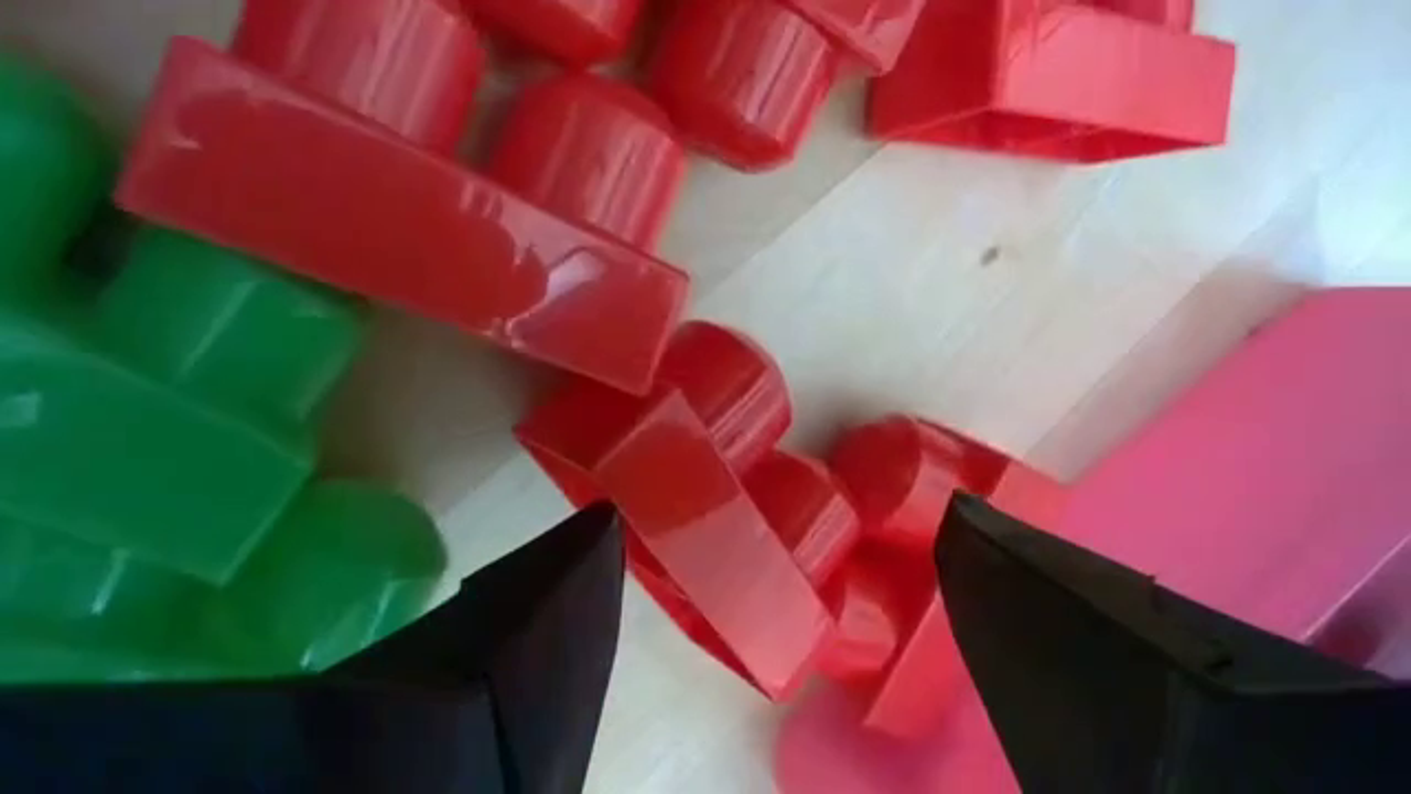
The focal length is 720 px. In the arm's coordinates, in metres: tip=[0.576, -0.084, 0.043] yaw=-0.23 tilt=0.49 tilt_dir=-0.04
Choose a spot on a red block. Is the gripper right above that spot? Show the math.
Red block: pixel (706, 519)
Spot straight below the gripper: (750, 505)
Gap right in the picture ≈ -0.008 m
Gap up in the picture ≈ -0.001 m
Picture right, in the arm's axes = (cos(yaw), sin(yaw)) = (cos(-0.23), sin(-0.23)) = (0.974, -0.228)
Picture up, in the arm's axes = (-sin(yaw), cos(yaw)) = (0.228, 0.974)
Move = gap right × picture right + gap up × picture up = -0.008 × (0.974, -0.228) + (-0.001) × (0.228, 0.974) = (-0.008, 0.001) m
New position = tip + move = (0.576, -0.084) + (-0.008, 0.001) = (0.568, -0.083) m
Length of the move = √((-0.008)² + 0.001²) = 0.008 m
Lined up (within 0.02 m)? 0.008 < 0.02, so yes
